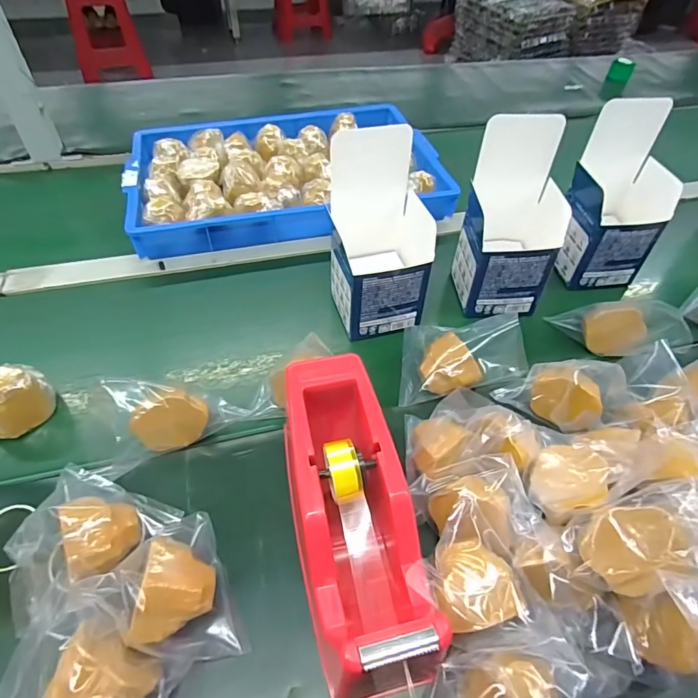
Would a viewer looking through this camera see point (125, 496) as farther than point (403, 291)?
No

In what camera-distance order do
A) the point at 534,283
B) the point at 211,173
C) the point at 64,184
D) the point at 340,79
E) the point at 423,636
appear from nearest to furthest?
the point at 423,636, the point at 534,283, the point at 211,173, the point at 64,184, the point at 340,79

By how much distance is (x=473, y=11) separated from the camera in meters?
1.848

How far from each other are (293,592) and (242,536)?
56mm

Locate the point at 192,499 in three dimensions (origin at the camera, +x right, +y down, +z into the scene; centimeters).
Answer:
(-12.4, 11.9, 35.4)

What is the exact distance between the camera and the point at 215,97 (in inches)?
32.19

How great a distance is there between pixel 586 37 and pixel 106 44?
207.2cm

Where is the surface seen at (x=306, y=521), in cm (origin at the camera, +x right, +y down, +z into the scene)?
(-2.6, 10.6, 27.4)

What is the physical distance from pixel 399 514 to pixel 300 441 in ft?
0.260

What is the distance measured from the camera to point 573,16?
170.1cm

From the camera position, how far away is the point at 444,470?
33.1 centimetres

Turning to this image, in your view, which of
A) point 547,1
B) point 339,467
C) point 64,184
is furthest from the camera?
point 547,1

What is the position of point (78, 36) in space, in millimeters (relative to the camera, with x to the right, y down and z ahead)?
(-1216, -1404, 2012)

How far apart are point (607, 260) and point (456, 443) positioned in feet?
1.033

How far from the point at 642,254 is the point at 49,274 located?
670 millimetres

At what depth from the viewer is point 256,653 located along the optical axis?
288 mm

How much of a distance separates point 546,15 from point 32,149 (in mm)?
1856

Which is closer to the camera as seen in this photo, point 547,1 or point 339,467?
point 339,467

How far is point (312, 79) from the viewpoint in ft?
2.881

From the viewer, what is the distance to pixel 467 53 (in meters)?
1.977

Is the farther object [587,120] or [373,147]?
[587,120]

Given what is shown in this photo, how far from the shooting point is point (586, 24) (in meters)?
1.753

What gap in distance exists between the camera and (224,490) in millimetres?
362
